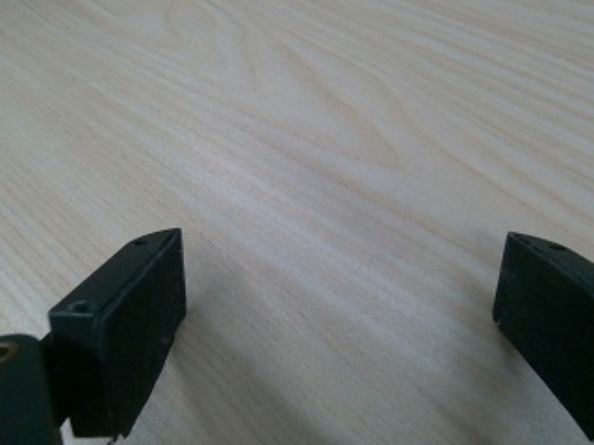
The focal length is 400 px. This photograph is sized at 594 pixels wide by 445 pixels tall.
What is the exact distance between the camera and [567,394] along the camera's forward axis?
0.231 feet

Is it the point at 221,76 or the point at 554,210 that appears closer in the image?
the point at 554,210

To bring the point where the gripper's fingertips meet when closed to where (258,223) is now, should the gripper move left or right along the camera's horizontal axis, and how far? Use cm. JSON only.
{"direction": "left", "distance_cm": 2.0}

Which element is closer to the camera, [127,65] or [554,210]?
[554,210]

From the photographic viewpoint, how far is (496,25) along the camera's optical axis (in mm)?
158

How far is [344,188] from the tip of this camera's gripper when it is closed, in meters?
0.021

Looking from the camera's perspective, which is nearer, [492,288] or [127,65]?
[492,288]

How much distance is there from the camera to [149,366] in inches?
2.89

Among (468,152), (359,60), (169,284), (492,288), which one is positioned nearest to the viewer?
(169,284)

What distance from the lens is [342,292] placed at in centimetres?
10.5

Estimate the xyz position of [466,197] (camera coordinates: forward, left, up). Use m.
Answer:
(0.119, -0.051, 0.007)

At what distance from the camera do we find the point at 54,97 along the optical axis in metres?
0.140

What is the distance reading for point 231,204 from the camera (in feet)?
0.389

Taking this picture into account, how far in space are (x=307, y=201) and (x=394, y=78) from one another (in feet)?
0.198

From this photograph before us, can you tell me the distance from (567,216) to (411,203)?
0.045m

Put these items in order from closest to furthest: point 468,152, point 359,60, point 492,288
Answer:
1. point 492,288
2. point 468,152
3. point 359,60

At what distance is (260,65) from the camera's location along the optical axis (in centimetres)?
14.7

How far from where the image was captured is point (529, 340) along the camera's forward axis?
0.079 meters

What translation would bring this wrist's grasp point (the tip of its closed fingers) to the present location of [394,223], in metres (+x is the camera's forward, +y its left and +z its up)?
(0.003, -0.018, 0.008)

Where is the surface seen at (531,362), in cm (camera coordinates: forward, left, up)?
(7.9, -4.7, -2.8)

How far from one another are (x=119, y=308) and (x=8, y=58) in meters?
0.141

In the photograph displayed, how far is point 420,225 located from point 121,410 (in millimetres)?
86

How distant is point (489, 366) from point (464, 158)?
0.207 feet

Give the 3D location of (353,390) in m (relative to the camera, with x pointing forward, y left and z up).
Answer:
(0.094, -0.013, -0.039)

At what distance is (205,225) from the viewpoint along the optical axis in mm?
115

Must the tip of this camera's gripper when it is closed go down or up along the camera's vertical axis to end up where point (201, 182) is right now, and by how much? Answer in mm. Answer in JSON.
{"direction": "up", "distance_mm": 21}

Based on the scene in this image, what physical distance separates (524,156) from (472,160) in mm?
17
